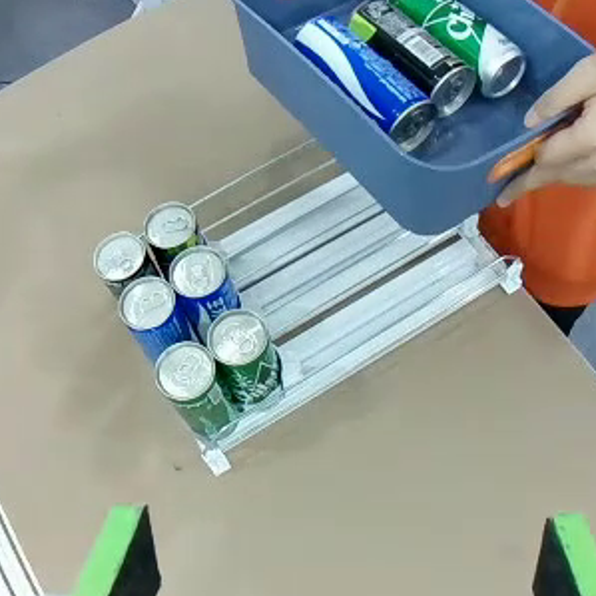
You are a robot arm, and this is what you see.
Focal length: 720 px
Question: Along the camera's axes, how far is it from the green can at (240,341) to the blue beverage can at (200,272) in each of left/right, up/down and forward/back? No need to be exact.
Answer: left: 4 cm, up: 6 cm, forward: 3 cm

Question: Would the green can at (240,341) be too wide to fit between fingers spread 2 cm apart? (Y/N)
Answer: Y

